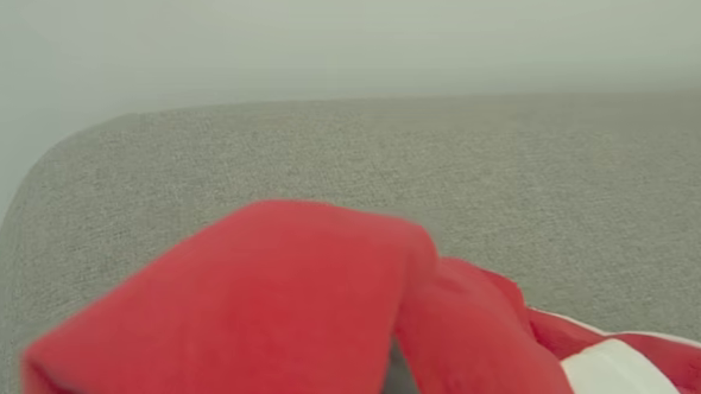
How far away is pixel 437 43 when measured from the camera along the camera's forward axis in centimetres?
47.7

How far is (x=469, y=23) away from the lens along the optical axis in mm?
468

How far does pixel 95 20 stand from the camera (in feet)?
1.347

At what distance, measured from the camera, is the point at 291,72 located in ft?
1.562

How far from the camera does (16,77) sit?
17.05 inches

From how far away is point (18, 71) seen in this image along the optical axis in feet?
1.412

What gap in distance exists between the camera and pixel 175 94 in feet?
1.546
